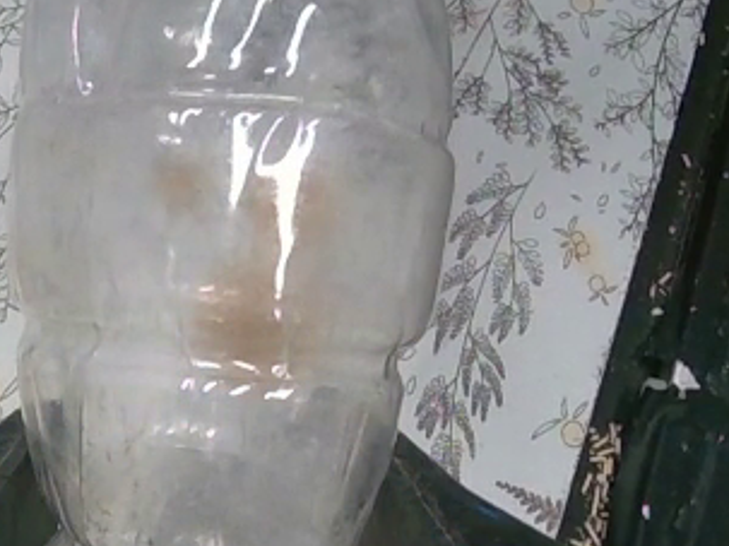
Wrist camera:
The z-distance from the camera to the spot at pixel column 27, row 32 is 107 mm.
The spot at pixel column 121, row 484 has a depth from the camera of 91 mm.
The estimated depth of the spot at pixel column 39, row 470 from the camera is 105 mm.
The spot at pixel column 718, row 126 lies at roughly 366 mm from the camera.
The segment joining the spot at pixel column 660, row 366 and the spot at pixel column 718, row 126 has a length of 95 mm.
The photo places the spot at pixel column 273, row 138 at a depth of 94 mm.
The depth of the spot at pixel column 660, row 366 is 333 mm.
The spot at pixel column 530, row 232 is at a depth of 329 mm.
